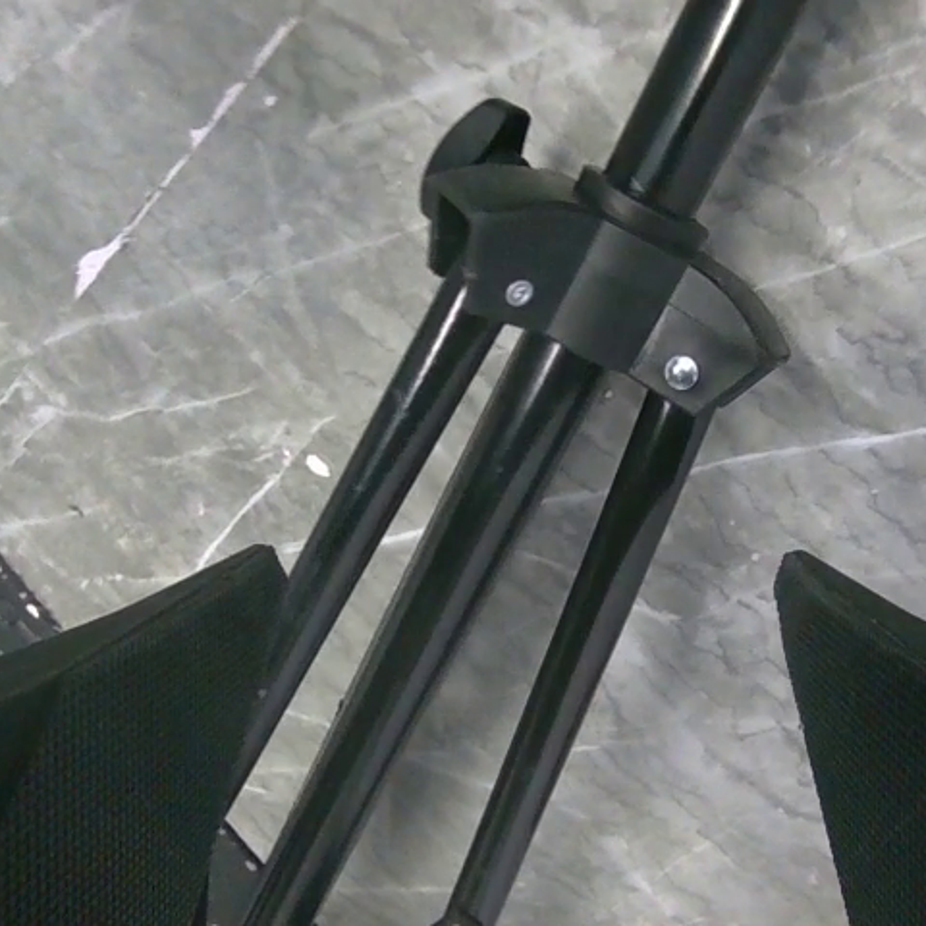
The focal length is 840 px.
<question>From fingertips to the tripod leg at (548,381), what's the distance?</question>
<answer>~0.034 m.</answer>
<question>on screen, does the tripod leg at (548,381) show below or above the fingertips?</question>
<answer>Above.</answer>
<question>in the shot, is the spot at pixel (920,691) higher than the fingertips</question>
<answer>No.</answer>
